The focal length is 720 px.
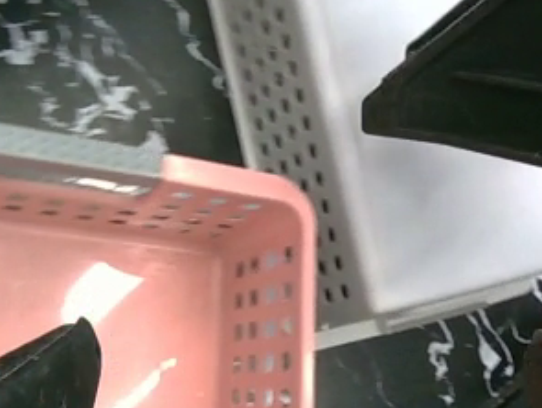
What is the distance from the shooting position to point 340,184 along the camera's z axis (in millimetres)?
355

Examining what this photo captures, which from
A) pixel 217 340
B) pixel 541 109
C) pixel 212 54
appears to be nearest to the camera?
pixel 541 109

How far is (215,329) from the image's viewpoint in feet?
1.180

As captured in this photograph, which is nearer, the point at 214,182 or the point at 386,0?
the point at 214,182

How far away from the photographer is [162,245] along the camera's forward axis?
35.6cm

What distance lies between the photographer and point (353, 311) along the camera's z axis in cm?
35.7

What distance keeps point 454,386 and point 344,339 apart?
0.088 metres

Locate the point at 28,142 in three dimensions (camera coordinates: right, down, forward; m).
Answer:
(-0.083, -0.021, 0.256)

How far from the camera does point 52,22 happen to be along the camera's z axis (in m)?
0.395

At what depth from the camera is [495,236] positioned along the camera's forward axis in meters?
0.385

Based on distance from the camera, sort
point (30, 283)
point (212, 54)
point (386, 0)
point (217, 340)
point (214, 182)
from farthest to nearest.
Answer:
point (212, 54) → point (386, 0) → point (217, 340) → point (30, 283) → point (214, 182)

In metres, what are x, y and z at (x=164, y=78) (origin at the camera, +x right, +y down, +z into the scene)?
(-0.059, -0.070, 0.416)

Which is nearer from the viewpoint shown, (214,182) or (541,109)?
(541,109)

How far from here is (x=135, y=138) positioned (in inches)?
15.74

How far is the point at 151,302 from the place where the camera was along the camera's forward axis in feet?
1.146

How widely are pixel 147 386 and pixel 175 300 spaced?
0.043 meters

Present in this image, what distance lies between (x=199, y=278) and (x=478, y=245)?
0.148 metres

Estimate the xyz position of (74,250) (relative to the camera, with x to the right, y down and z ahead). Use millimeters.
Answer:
(-91, 22, 339)

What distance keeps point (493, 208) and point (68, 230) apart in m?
0.221

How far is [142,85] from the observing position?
1.343 ft

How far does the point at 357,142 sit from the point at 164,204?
4.28 inches

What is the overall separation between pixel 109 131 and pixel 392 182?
0.503 ft
